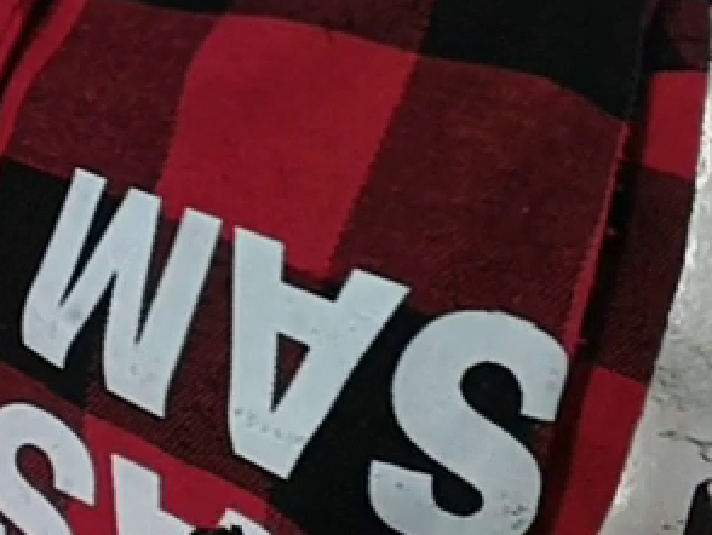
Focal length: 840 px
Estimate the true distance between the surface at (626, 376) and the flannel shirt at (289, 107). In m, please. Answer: 0.074 m.
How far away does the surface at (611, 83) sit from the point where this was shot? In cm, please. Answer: 12.0 cm.
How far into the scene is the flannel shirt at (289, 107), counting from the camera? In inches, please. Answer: 5.3 in.
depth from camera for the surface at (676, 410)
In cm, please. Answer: 14.6 cm.
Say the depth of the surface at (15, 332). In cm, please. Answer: 15.3 cm.
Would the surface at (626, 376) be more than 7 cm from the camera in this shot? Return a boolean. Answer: True
